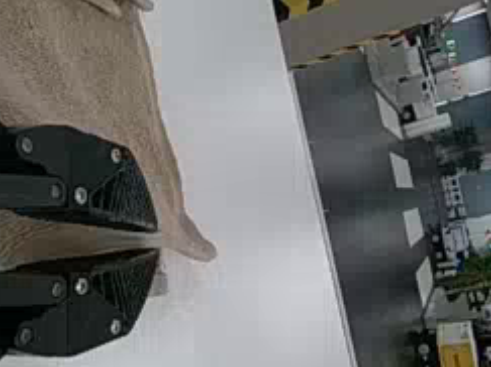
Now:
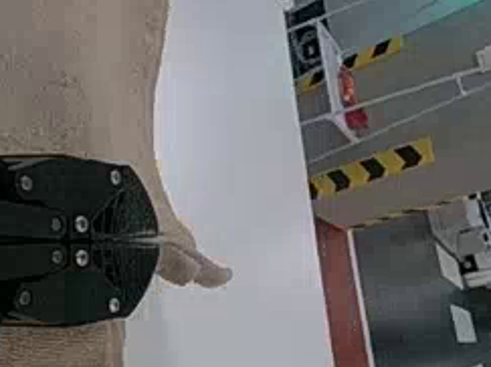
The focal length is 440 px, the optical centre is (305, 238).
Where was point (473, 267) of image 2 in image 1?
[412, 117]
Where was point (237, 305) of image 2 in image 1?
[219, 39]
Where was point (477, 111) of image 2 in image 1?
out of view
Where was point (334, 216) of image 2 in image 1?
hidden
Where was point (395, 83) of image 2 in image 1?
out of view
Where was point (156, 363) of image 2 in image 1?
[169, 58]
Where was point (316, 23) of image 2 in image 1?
out of view
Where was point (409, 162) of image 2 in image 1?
out of view
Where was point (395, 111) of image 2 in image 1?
out of view
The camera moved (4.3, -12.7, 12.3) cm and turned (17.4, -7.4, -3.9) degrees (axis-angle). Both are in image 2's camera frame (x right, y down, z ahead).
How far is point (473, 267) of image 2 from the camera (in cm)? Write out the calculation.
In image 1: (412, 117)
Lens distortion: small
With the camera's turn undone = (412, 117) rotated by (-17.4, 7.4, 3.9) degrees = (474, 261)
Shift in y = 261 - 267 = -6 px, too small to triangulate
Depth by eye ~ 879.2 cm
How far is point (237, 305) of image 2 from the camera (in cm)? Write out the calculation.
In image 1: (219, 39)
Lens distortion: small
With the camera's turn undone = (219, 39) rotated by (-17.4, 7.4, 3.9) degrees = (290, 183)
Shift in y = 183 - 305 = -122 px
Pixels from centre = 183 - 238 = -55 px
Depth = (focal length * move down - pixels from centre * move ahead) / shift = (440 * (-12.7) - (-55) * 12.3) / (-122) = (-5588 - (-676.5)) / (-122) = -4911.5 / (-122) = 40.3 cm
